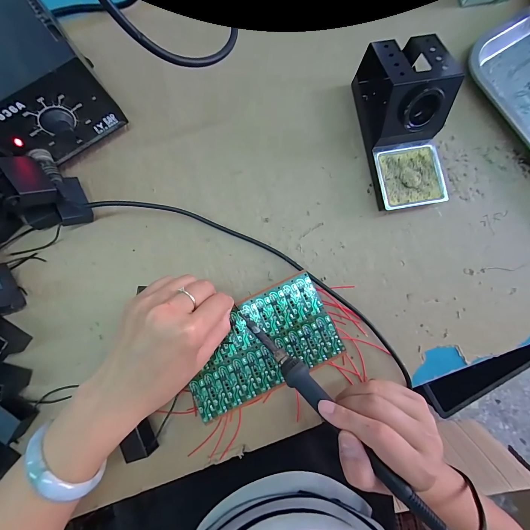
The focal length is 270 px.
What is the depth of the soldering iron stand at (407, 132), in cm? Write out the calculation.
Edge pixels: (412, 36), (412, 206)
True size ≈ 17.7 cm
Apparent size = 206 - 36 = 170 px
Depth = focal length × true size / apparent size = 270 × 17.7 / 170 = 28.1 cm
